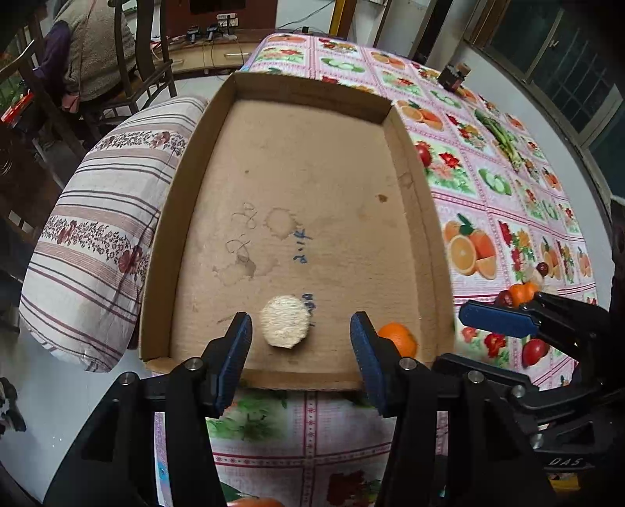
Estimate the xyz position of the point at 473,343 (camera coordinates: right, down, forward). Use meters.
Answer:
(0.170, 0.087, 0.181)

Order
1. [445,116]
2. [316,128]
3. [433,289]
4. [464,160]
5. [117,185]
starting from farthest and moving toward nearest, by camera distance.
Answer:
[117,185] > [445,116] > [464,160] > [316,128] > [433,289]

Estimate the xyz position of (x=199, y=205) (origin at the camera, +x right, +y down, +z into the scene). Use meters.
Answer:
(-0.084, -0.042, 0.183)

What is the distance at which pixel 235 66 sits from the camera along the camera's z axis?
150.3 centimetres

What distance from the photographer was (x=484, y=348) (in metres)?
0.18

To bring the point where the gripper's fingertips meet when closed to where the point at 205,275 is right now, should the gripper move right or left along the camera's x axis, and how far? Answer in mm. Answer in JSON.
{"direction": "left", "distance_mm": 68}

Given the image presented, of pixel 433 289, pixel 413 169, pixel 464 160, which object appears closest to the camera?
pixel 433 289

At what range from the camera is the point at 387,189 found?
228mm

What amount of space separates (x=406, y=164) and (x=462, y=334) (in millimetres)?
183

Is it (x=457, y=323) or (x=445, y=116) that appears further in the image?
(x=445, y=116)

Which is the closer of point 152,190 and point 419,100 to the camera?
point 419,100

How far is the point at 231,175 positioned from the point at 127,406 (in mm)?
190

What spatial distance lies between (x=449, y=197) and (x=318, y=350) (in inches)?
9.21

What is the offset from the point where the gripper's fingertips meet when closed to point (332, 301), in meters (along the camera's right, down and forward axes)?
(0.023, -0.002, 0.042)

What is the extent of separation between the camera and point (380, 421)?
0.15 meters

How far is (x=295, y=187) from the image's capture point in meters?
0.20

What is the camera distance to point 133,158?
418mm

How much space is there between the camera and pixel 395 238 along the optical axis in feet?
0.68

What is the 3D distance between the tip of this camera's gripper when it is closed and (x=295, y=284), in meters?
0.04

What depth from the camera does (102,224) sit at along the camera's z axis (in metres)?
0.34

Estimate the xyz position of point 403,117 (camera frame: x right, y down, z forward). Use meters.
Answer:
(0.157, -0.213, 0.301)

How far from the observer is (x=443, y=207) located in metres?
0.24

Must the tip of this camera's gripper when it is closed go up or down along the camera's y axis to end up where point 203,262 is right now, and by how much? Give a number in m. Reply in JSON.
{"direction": "up", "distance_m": 0.030}

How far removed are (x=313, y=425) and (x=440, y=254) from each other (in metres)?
0.16

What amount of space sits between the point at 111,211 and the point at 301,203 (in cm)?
40.2

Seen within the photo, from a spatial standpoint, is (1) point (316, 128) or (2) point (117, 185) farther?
(2) point (117, 185)

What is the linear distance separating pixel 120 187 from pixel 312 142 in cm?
41.2
